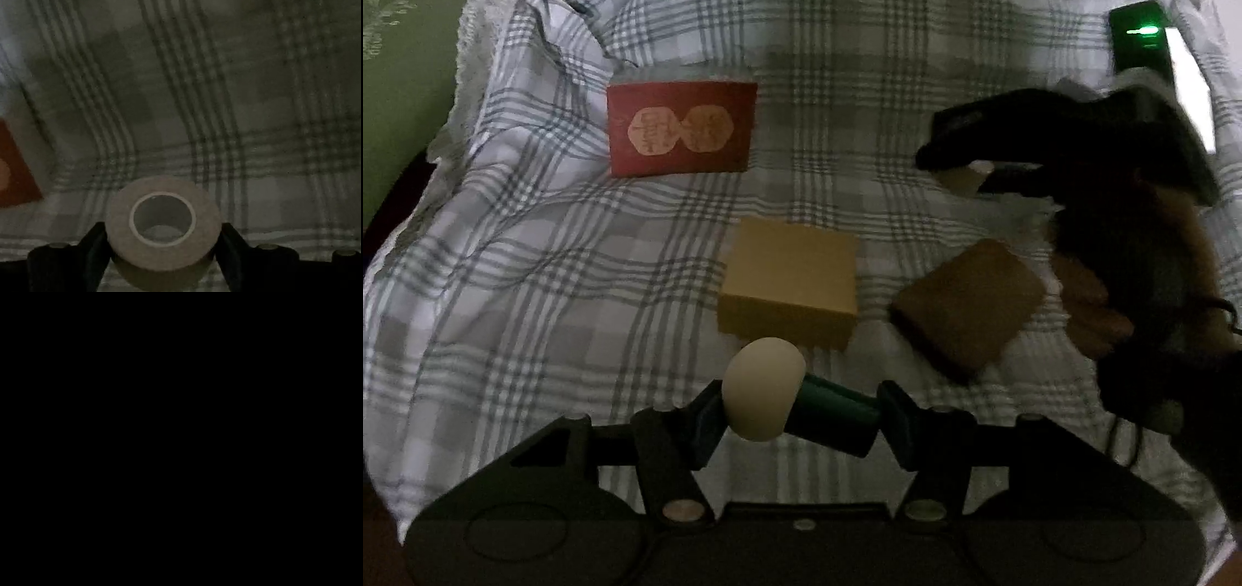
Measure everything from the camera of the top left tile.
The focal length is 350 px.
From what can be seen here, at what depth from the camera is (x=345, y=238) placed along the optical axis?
0.22m

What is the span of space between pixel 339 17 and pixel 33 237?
294 millimetres

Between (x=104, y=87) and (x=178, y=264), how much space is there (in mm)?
211

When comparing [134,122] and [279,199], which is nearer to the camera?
[279,199]

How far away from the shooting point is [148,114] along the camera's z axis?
30.1 centimetres

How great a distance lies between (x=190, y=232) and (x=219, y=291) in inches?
4.51

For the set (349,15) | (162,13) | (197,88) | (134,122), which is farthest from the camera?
(134,122)

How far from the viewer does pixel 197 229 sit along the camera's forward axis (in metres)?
0.12

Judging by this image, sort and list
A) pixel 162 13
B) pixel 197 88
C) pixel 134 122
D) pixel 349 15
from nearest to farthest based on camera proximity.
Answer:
pixel 349 15
pixel 162 13
pixel 197 88
pixel 134 122

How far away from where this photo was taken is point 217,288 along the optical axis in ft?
0.70

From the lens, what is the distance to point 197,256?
0.11 meters

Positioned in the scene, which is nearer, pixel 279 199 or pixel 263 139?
pixel 279 199

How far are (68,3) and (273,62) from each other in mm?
165

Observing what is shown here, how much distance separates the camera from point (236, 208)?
0.26 meters

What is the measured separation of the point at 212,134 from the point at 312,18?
12.5cm

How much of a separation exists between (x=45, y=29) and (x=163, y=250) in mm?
233

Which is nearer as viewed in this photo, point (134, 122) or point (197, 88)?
point (197, 88)

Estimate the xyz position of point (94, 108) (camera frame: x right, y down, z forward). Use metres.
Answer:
(-0.075, -0.033, 0.308)

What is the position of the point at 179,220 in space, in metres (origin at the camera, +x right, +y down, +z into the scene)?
(0.000, 0.028, 0.132)

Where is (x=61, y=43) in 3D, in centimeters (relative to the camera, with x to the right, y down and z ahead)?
(-9.8, -8.5, 27.8)

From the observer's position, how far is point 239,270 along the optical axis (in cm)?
9.9

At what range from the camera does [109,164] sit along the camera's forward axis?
0.33 m

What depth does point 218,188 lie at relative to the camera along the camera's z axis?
28.1 cm
